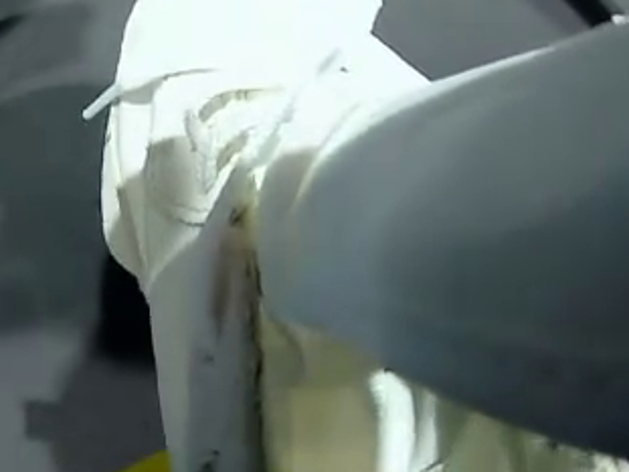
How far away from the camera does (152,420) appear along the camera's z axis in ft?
0.46

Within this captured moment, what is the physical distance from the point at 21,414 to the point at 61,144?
0.379 feet

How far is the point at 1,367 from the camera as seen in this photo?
0.427ft

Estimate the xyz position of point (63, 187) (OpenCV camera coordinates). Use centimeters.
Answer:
(-10.1, -2.2, 15.4)

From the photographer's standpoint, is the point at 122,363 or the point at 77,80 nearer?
the point at 122,363

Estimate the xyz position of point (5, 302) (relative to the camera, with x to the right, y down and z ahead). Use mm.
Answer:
(-122, 25, 137)

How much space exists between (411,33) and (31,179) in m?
0.20

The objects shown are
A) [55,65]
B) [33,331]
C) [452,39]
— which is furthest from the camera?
[452,39]

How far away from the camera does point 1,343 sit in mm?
133

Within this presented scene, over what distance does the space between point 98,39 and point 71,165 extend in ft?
0.23

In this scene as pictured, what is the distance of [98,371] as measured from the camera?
0.14 meters

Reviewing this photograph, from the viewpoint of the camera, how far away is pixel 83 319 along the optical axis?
0.471ft

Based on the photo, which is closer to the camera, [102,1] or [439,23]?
[102,1]

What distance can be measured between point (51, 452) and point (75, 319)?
5.6cm

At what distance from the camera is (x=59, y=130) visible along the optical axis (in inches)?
6.27

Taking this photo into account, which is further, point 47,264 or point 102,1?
point 102,1

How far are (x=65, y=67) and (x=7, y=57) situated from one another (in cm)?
3.8

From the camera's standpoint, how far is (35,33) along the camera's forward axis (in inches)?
6.65

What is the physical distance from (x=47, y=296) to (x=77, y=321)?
1.7 cm

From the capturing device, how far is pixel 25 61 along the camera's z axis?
16.4 centimetres

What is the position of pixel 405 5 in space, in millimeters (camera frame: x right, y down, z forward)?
(58, -131, 217)

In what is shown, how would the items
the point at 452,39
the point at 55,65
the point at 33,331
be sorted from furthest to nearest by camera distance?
1. the point at 452,39
2. the point at 55,65
3. the point at 33,331

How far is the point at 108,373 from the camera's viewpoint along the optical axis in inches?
5.53
